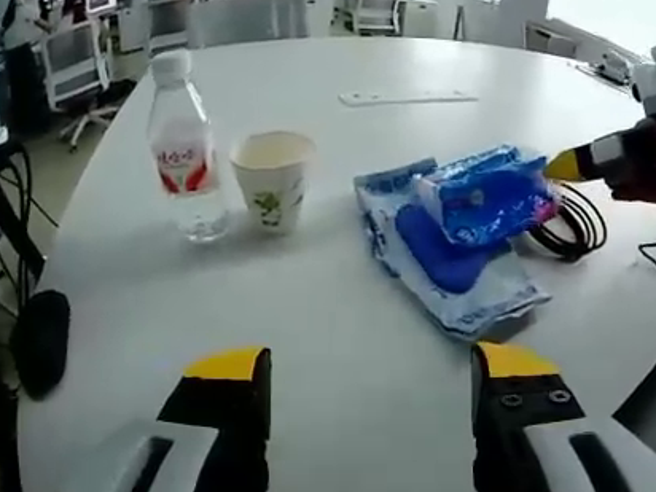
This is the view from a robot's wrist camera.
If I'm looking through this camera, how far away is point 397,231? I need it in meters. 0.319 m
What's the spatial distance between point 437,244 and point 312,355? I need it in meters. 0.150 m
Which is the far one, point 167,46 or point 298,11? point 167,46
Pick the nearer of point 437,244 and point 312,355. point 312,355
